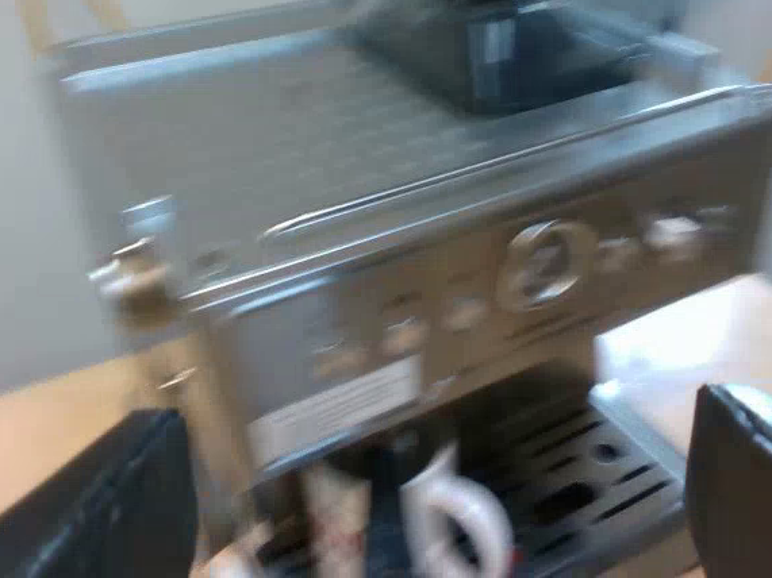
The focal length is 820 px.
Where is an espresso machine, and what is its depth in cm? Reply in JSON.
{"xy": [379, 203], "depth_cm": 31.1}
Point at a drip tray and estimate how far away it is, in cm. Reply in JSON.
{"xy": [595, 507], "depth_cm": 52.1}
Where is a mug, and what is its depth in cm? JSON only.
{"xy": [381, 500], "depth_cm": 40.2}
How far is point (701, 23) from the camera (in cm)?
148.2
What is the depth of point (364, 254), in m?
0.294
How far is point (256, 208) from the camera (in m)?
0.314
